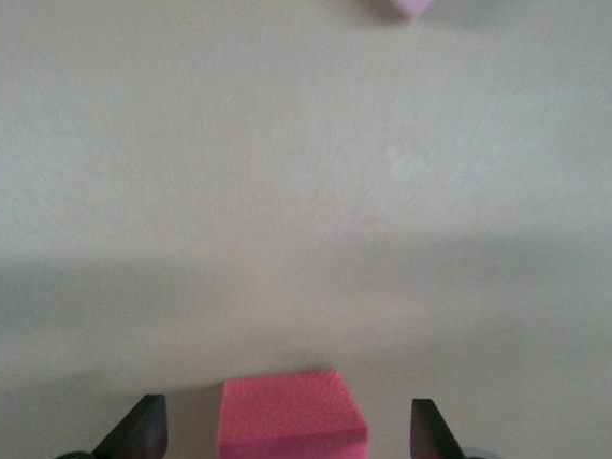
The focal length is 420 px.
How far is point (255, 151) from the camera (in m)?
0.20
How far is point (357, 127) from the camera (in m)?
0.21
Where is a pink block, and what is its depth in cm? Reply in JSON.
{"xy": [292, 440], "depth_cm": 15.7}
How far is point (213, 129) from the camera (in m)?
0.20
